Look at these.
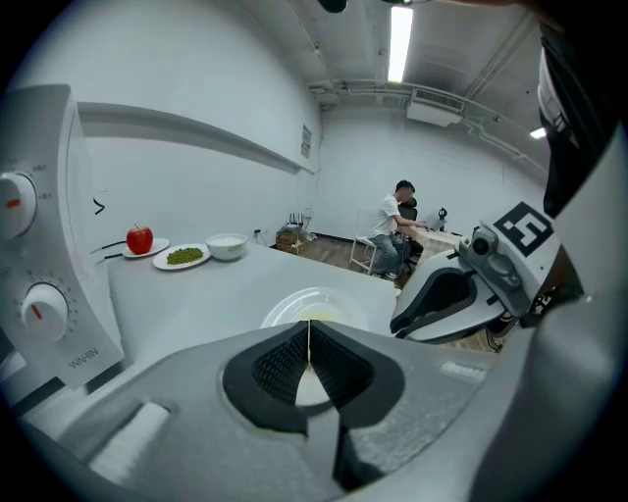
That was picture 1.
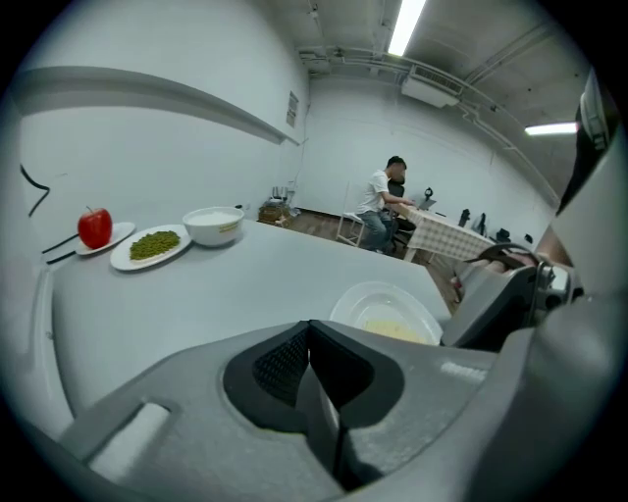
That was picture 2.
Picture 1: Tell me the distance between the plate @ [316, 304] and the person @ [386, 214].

181 cm.

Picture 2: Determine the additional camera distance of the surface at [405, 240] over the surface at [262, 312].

230 cm.

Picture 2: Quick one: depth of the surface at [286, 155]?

238 cm.

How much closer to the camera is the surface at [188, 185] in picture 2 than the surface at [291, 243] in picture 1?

138 cm.

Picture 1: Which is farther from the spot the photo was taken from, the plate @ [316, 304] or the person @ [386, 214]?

The person.

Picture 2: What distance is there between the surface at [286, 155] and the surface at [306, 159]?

56 cm.

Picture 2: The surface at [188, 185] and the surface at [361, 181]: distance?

284 cm.

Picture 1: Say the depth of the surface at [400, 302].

13 cm.

